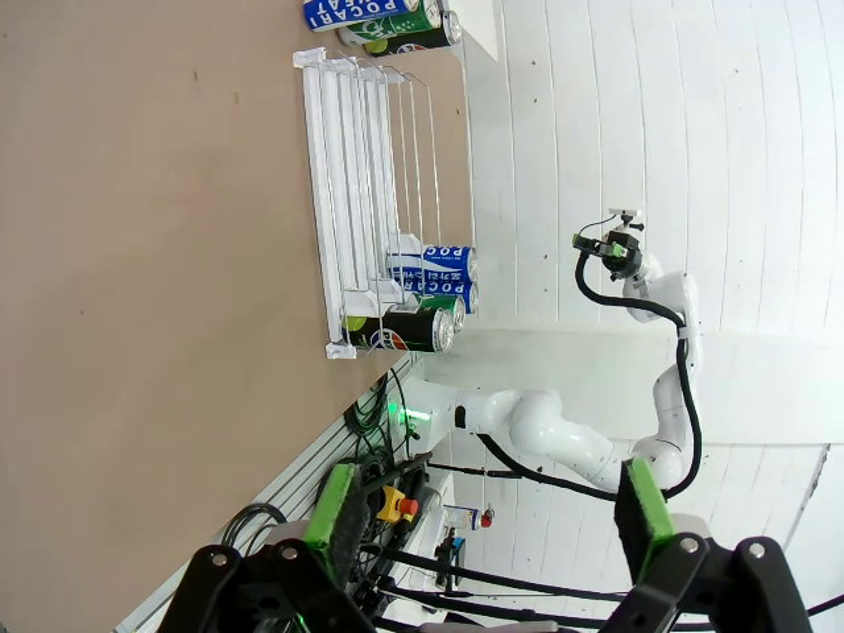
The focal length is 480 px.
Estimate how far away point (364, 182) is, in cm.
64.8
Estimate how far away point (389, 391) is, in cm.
110.1
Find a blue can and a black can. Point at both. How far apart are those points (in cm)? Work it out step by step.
Blue can: pixel (446, 263), depth: about 70.2 cm
Black can: pixel (417, 329), depth: about 56.2 cm
Gap across the image: about 10.4 cm
Depth gap = 70.2 - 56.2 = 14.0 cm
Straight-line distance = sqrt(gap across the image^2 + depth gap^2) = sqrt(10.4^2 + 14.0^2) = 17.4 cm
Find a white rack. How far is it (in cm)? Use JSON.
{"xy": [347, 89], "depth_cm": 58.1}
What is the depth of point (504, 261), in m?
2.128
